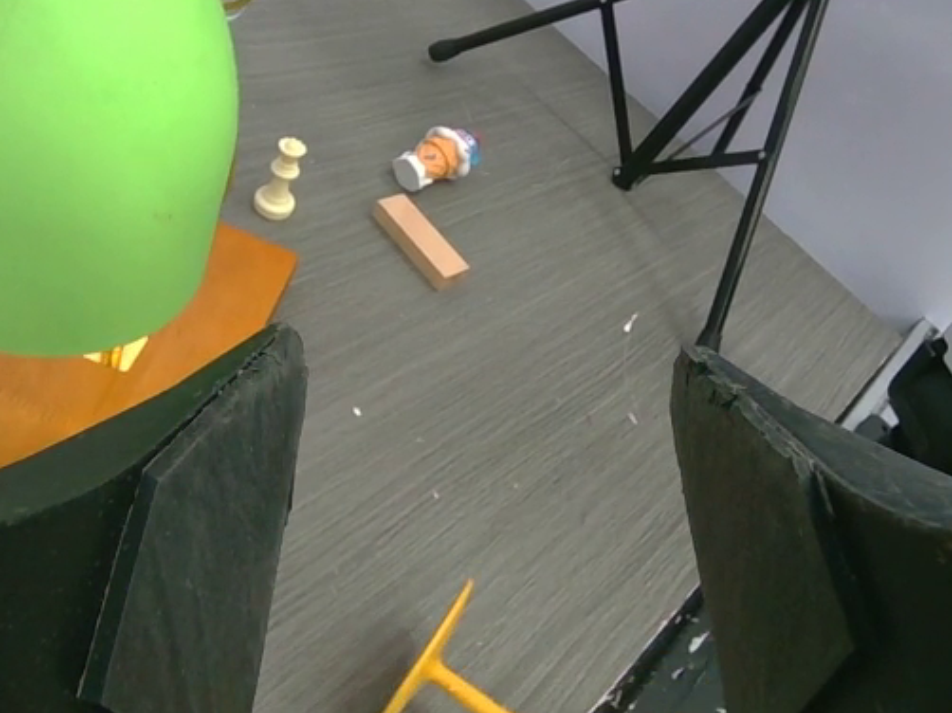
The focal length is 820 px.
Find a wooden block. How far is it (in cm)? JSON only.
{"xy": [399, 217], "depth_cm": 55.5}
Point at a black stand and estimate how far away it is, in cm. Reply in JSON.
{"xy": [789, 8], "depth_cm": 65.1}
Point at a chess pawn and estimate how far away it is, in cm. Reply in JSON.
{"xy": [275, 201], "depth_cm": 51.9}
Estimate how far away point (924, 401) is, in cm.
48.8
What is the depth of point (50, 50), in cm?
16.3
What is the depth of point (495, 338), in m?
0.533
